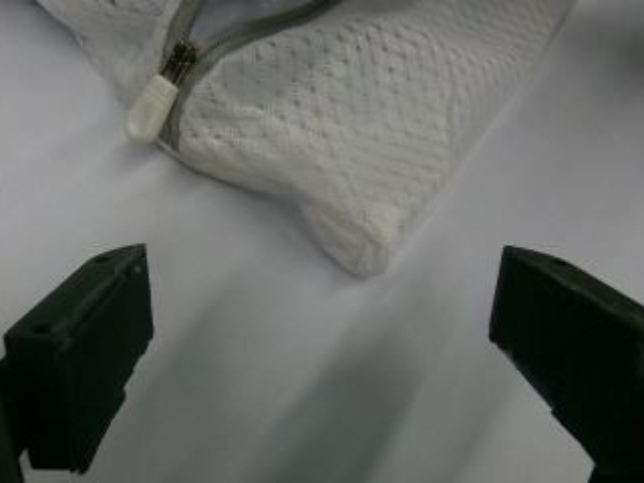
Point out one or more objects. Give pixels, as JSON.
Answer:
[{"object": "mesh bag", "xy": [341, 111]}]

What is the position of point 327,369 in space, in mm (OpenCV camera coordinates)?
(1, 36, 124)

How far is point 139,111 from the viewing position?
5.08 inches

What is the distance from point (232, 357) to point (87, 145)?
0.085 meters

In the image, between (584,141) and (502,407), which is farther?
(584,141)

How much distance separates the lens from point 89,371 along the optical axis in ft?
0.197

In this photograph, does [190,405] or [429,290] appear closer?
[190,405]

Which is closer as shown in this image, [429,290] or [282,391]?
[282,391]

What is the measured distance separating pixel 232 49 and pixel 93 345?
9.9 cm

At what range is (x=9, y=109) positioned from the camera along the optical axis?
0.138 m

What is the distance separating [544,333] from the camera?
0.281 ft

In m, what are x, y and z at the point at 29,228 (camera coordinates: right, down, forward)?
(-0.086, -0.004, 0.121)

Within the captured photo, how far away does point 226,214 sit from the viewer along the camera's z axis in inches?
5.44

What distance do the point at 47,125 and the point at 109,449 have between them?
0.345 feet

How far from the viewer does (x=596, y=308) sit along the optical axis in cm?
7.5

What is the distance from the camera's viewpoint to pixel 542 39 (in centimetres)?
21.0

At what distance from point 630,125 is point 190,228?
0.195 m

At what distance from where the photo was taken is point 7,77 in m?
0.143
